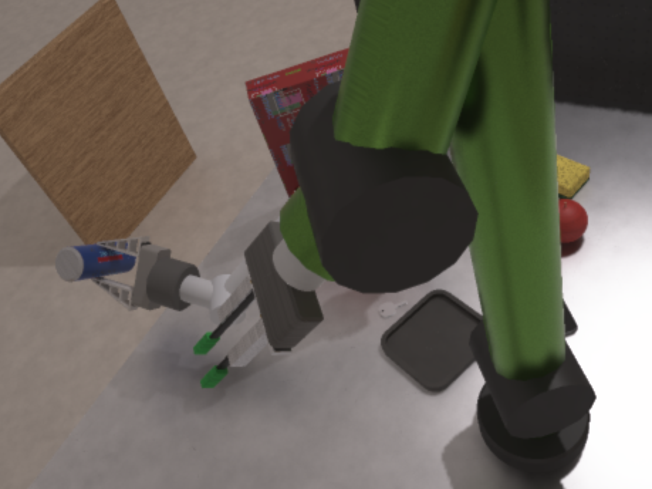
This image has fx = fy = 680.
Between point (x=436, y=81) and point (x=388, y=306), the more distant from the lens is point (x=388, y=306).
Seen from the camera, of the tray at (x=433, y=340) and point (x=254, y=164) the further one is point (x=254, y=164).
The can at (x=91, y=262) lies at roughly 1045 mm from the camera.
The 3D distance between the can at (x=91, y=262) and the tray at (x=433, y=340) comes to 532 mm.
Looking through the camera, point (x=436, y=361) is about 1009 mm away.
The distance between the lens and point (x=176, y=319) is 1192 mm.
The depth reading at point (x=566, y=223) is 1047 mm.
